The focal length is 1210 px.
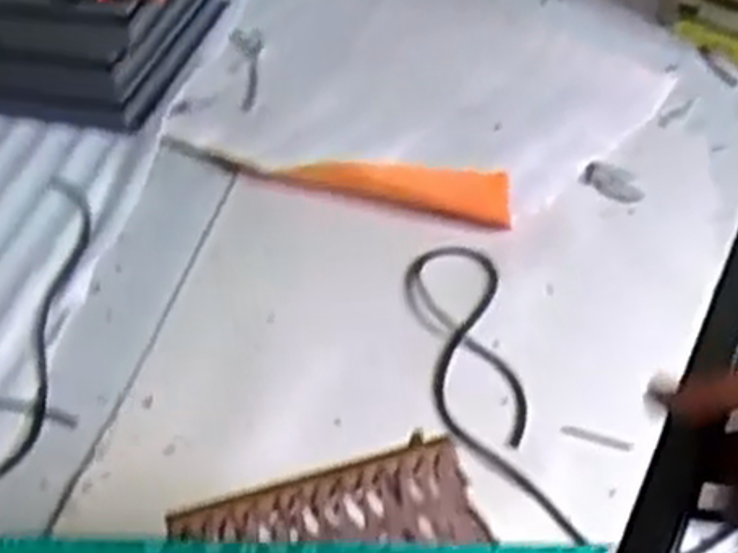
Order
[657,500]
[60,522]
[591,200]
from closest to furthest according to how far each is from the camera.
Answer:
[657,500] < [60,522] < [591,200]

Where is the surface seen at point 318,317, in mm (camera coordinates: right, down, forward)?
(-83, 68, 2000)

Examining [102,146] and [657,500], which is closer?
[657,500]

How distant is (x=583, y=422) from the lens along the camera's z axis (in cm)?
176.1

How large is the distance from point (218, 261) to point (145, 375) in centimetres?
25.2

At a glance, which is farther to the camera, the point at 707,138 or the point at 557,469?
the point at 707,138

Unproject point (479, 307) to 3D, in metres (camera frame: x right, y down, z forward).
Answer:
(0.180, 0.052, 1.977)

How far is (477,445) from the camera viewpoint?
1673 millimetres

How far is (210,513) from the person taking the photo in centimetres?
125.1

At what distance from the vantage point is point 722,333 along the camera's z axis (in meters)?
0.599

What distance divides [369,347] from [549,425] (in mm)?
361

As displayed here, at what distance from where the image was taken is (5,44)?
242.2 centimetres

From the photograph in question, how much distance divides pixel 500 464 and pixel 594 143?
89.3 cm

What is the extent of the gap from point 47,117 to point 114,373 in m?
0.814

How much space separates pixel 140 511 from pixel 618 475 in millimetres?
663

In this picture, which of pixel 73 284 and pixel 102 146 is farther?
pixel 102 146

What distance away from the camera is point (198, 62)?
254.3cm

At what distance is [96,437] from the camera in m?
1.771

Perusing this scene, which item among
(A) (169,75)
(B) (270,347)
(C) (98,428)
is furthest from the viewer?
(A) (169,75)

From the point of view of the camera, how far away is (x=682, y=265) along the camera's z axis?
6.785ft

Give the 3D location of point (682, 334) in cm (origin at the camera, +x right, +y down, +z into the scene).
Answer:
(50.2, 9.5, 194.6)

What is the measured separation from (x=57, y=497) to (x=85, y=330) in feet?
1.153

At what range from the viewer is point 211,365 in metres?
1.912
